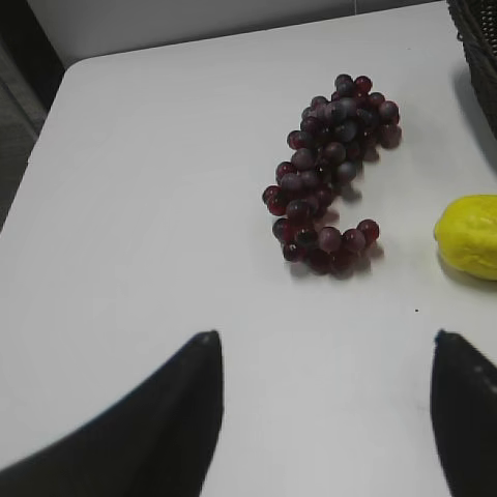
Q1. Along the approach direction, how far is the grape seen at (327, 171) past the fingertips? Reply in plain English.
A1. That'd be 38.9 centimeters.

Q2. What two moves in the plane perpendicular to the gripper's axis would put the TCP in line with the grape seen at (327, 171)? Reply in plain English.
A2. Move the gripper 0.5 centimeters to the right and 4.5 centimeters down.

